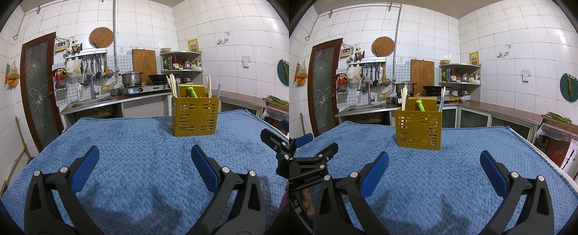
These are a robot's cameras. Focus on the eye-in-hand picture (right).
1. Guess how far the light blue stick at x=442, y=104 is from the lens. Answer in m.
Looking through the camera, the light blue stick at x=442, y=104 is about 0.39 metres away.
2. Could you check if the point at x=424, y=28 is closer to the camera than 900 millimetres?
No
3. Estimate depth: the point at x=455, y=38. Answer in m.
From the viewpoint of this photo, the point at x=455, y=38 is 1.91 metres away.
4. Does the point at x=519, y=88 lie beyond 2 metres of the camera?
No
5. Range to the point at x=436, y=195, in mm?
Relative to the camera, the point at x=436, y=195 sits at a depth of 184 millimetres.
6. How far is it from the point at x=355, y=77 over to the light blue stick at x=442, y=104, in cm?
A string stretched from the point at x=355, y=77 to the light blue stick at x=442, y=104 would measure 140 centimetres.
